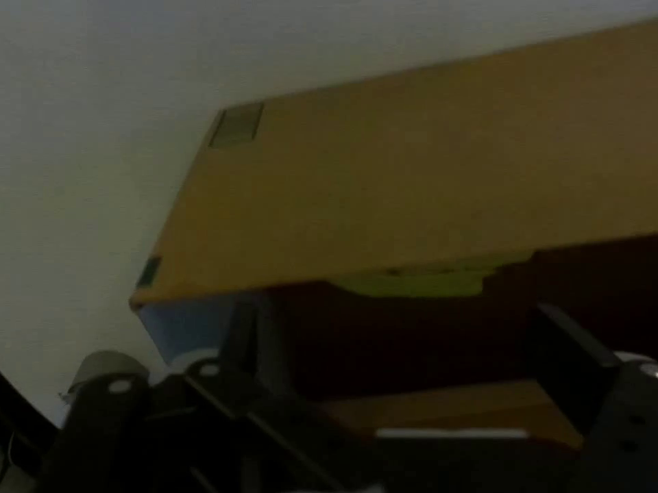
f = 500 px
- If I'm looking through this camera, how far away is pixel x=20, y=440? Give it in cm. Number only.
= 89.8
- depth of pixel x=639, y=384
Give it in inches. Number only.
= 4.5
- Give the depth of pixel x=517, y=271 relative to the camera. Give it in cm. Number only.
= 54.7
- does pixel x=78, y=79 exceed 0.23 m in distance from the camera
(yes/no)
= Yes.
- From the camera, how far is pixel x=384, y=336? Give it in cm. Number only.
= 60.7
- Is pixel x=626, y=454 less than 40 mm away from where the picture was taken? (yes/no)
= No.
